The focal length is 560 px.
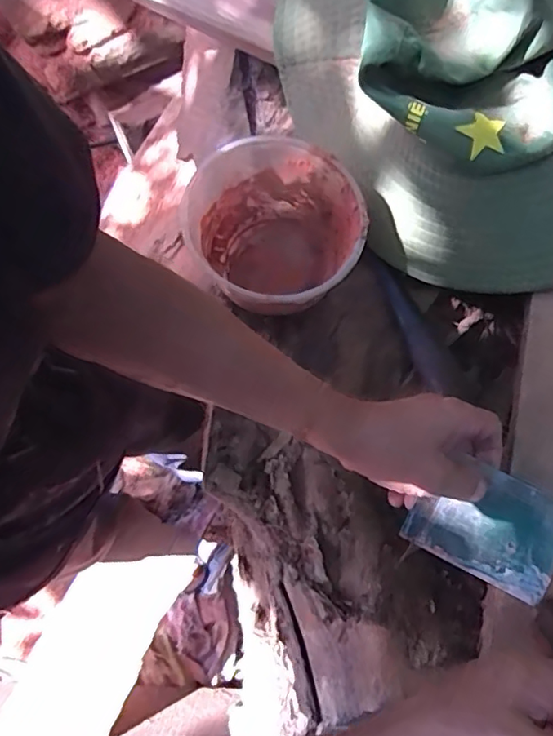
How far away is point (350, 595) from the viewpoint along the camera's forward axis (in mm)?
488

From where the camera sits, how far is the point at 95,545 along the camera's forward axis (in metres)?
0.85

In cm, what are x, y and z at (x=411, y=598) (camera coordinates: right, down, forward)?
(12.3, 20.8, 49.2)

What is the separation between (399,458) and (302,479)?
0.16 metres

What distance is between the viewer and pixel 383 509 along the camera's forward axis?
0.50 m

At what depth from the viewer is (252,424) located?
50.3 cm

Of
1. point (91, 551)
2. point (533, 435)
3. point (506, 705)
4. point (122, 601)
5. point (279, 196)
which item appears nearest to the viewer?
point (506, 705)

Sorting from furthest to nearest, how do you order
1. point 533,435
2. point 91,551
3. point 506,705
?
point 91,551 → point 533,435 → point 506,705

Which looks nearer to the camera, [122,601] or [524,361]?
[524,361]

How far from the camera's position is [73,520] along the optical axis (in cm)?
62.8

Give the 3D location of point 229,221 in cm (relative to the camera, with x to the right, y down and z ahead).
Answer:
(-3.9, -12.8, 50.5)

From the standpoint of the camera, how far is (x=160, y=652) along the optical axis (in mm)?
1196

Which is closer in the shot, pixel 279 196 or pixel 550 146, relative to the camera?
pixel 550 146

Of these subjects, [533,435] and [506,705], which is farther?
[533,435]

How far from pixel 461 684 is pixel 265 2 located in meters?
0.51

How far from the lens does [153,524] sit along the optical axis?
3.420ft

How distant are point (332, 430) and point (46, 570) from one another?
1.337ft

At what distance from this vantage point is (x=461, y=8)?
399 mm

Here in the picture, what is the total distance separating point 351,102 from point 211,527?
3.301ft

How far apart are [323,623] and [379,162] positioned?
0.40 m

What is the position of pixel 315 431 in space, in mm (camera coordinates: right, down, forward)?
(28, 43, 376)

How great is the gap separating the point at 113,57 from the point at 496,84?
1.24 metres

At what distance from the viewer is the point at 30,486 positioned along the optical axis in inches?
19.86
